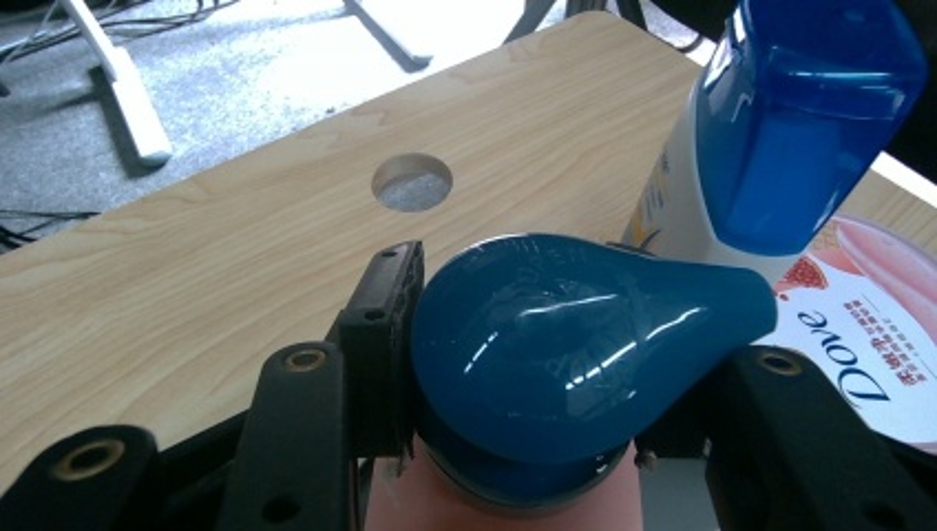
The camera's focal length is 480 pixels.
**Question:** Filling the blank in 'the blue cap at pixel (796, 122) is to the ___ of the teal teardrop cap at pixel (573, 344)', which word makes it true, right or left?
**Answer:** Right.

**Question:** Approaching the blue cap at pixel (796, 122) to sweep it apart from the teal teardrop cap at pixel (573, 344): come at it from the left or right, in camera terms?
**Answer:** Left.

**Question:** After exchanging the two side halves of this picture, would the left half contain the part of the pink Dove tub at pixel (874, 330)?
**Answer:** Yes.

